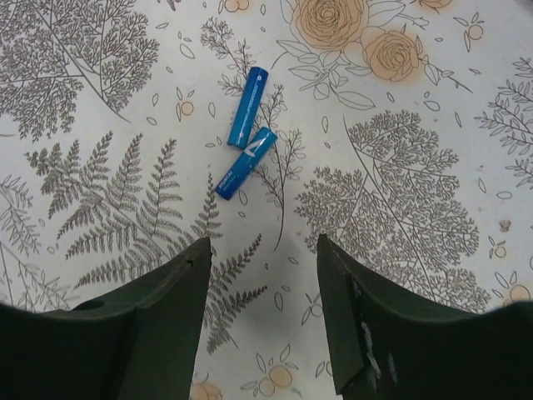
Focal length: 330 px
- How far must I push the gripper forward so the fingertips line up with the blue battery at (265,137)? Answer in cm. Round it. Leave out the unit.
= 5
